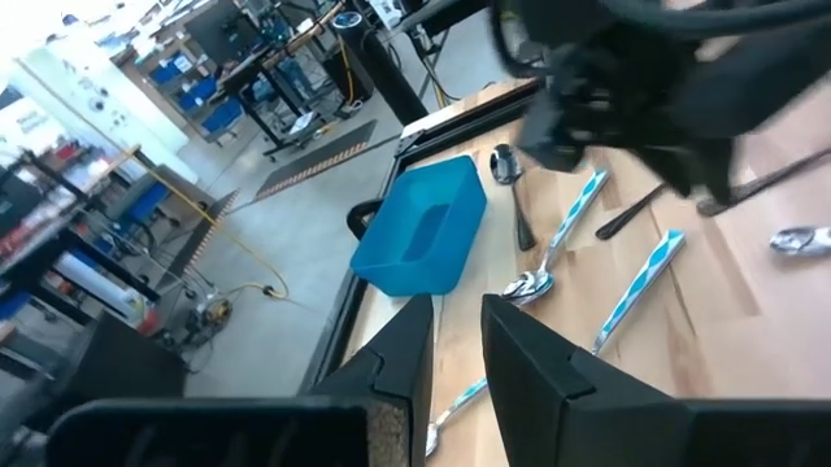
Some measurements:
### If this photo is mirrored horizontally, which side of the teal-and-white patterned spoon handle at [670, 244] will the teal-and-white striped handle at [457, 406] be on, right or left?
right

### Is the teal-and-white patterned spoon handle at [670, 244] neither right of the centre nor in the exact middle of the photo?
no

